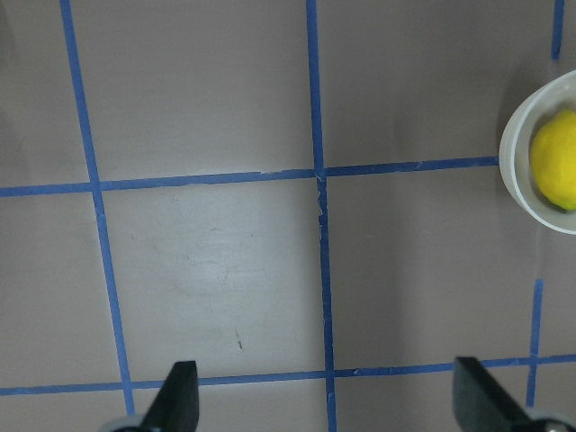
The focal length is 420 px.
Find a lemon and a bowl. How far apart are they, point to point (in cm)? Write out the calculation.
Lemon: pixel (553, 153), depth ≈ 39.1 cm
Bowl: pixel (556, 96), depth ≈ 42.4 cm
Offset in the image plane ≈ 6.7 cm
Depth offset = 42.4 − 39.1 = 3.3 cm
Total distance = √(offset in the image plane² + depth offset²) = √(6.7² + 3.3²) = 7.5 cm
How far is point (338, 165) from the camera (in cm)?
44.2
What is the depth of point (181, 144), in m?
0.437
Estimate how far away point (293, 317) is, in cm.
47.9
